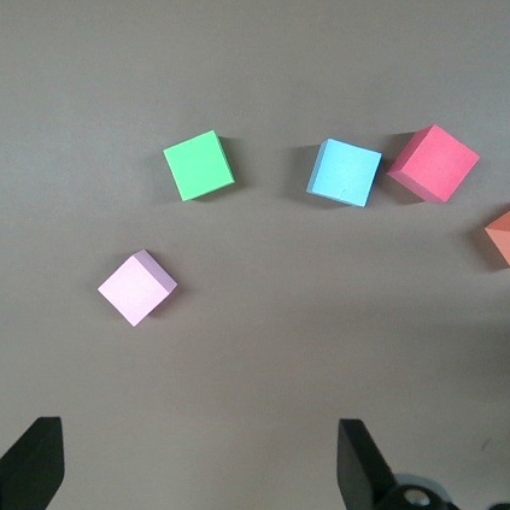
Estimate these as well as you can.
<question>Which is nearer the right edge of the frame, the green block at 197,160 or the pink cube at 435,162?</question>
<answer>the pink cube</answer>
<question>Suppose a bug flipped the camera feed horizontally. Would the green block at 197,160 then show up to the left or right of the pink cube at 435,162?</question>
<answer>right</answer>
